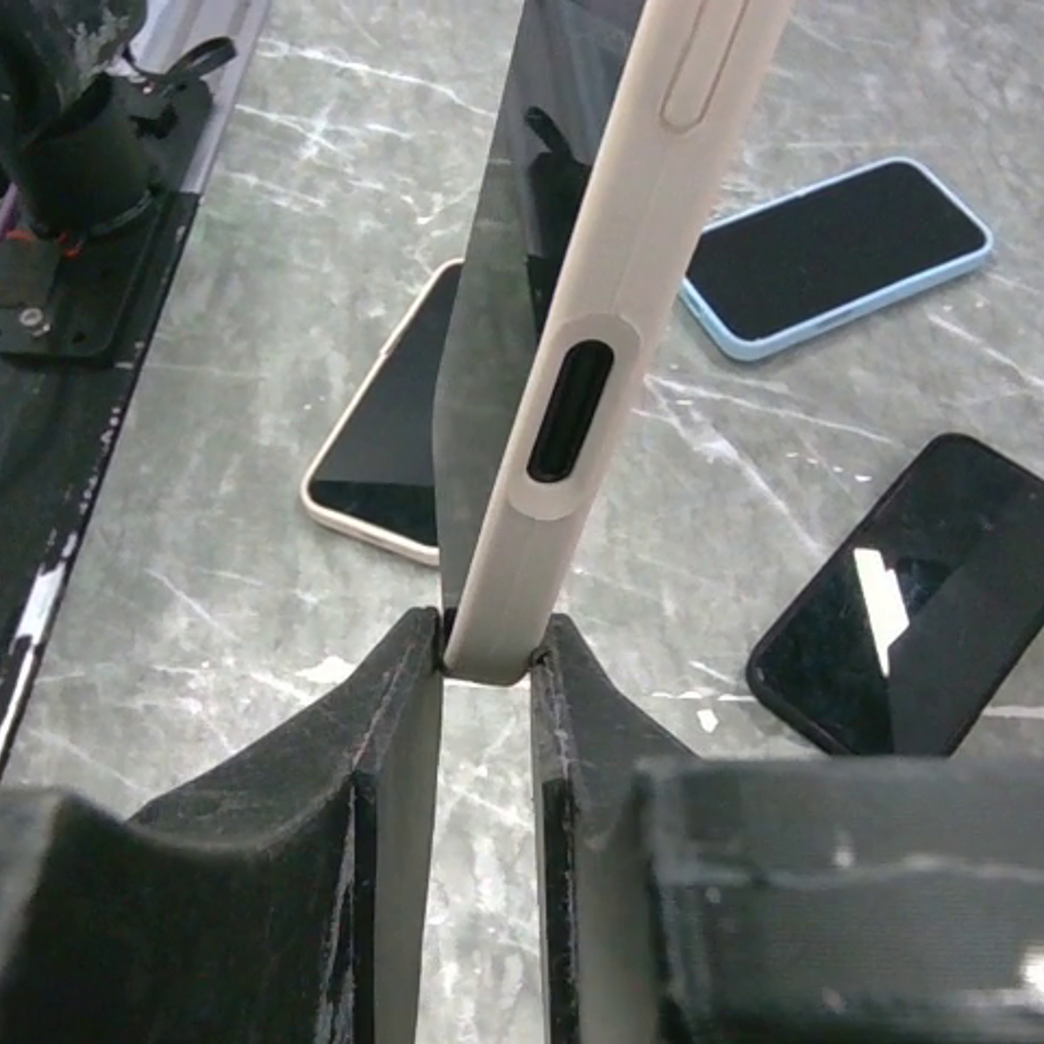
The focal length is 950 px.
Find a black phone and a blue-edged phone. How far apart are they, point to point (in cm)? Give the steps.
Black phone: at (923, 594), depth: about 36.0 cm
Blue-edged phone: at (831, 249), depth: about 44.8 cm
Gap across the image: about 15.7 cm
Depth gap = 44.8 - 36.0 = 8.8 cm
Distance = sqrt(gap across the image^2 + depth gap^2) = sqrt(15.7^2 + 8.8^2) = 18.0 cm
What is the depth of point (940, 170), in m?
0.493
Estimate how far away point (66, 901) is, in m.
0.033
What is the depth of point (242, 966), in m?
0.052
